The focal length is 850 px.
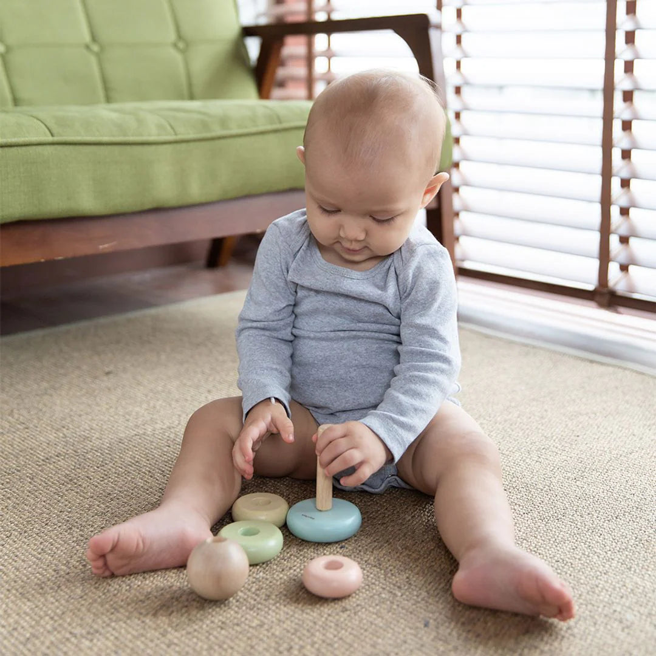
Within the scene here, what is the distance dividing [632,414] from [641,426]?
2.0 inches

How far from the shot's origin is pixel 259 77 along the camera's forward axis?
2.12m

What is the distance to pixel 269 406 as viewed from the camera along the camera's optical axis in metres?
0.93

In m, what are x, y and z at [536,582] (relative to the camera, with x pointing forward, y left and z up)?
(0.70, -0.17, -0.21)

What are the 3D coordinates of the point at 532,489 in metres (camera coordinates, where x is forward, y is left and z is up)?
(1.00, -0.24, -0.19)

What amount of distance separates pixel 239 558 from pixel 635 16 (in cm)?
142

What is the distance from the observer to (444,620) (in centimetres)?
74

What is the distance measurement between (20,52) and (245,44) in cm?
60

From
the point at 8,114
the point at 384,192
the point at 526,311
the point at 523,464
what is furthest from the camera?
the point at 526,311

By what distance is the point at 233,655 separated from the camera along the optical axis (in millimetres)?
693

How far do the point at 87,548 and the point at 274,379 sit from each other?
27 cm

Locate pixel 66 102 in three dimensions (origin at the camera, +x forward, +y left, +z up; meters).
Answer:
(1.83, 0.57, 0.49)

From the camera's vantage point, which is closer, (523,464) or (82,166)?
(523,464)

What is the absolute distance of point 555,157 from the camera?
73.9 inches

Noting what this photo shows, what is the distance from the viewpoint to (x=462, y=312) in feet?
6.17

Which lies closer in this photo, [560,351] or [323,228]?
[323,228]

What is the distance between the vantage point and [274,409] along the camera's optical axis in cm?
92

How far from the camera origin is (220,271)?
2258 millimetres

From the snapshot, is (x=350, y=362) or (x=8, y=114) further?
(x=8, y=114)

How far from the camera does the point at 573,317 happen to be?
1840 millimetres

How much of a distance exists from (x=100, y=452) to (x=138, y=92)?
43.1 inches

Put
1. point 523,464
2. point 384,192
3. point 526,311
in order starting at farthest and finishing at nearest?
point 526,311, point 523,464, point 384,192

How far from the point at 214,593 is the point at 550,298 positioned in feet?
4.75
